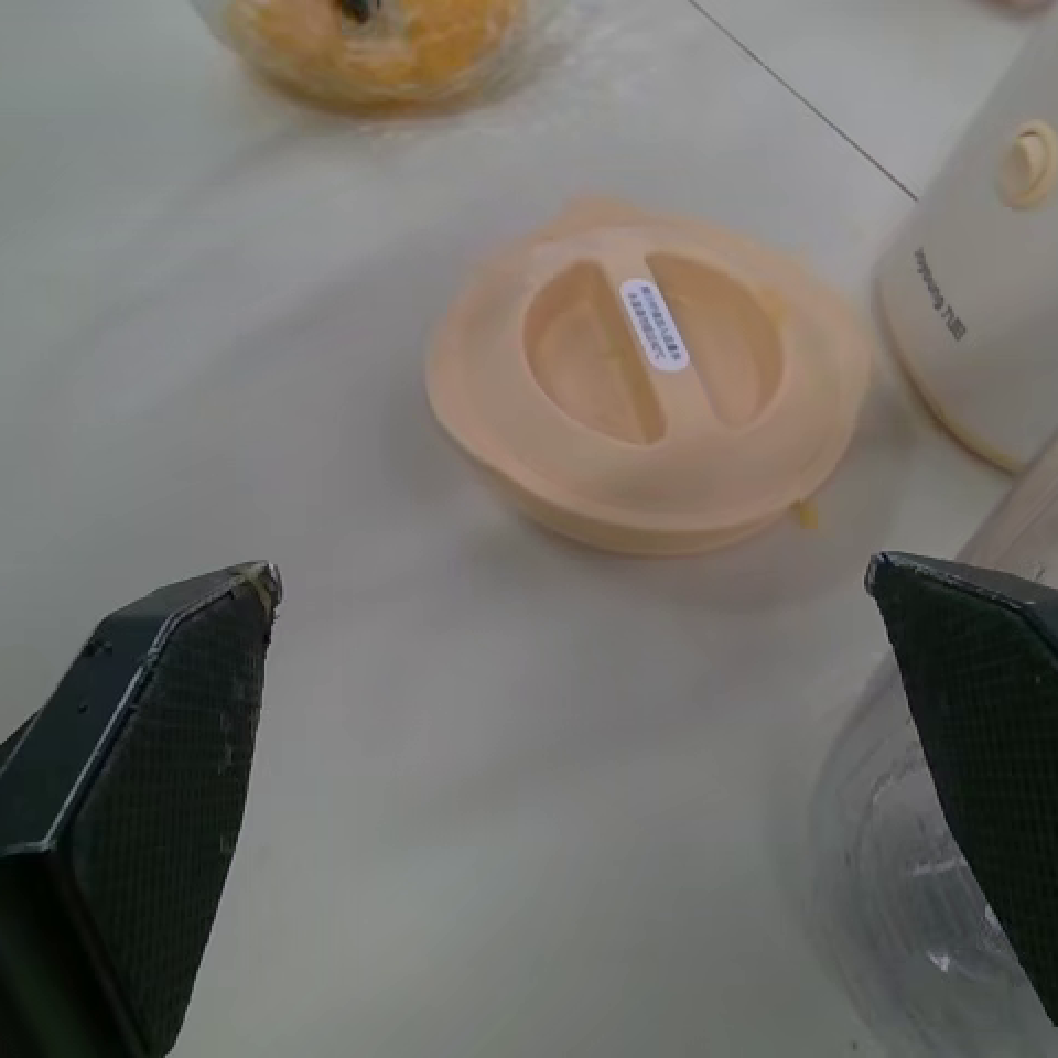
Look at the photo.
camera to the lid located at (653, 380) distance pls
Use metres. 0.263 metres
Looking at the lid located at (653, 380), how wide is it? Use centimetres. 12.8 centimetres
